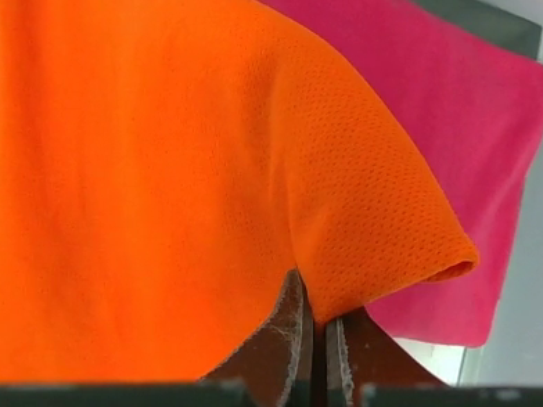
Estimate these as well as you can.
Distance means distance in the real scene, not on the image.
Prompt: How far would I have to move to get from point (290, 110) to point (42, 209) in a straight line? A rough figure will do.
Response: 144 mm

Prompt: What depth does the camera see point (157, 150) at? A rough figure will do.
Response: 210 mm

Prompt: is point (42, 209) nearer to camera compared to point (449, 115)
Response: Yes

Prompt: How far is point (53, 353) from me, looking through this camera? A rough figure will do.
Response: 242 mm

Prompt: Looking from the camera, how much further away is point (118, 324) than point (301, 36)? A rough figure will do.
Response: 88 mm

Prompt: Need depth of point (290, 110) from the camera. A rough figure will do.
Response: 147 mm

Prompt: Please determine how far apart point (301, 36) and point (449, 115) are. A rough figure will do.
Response: 215 mm

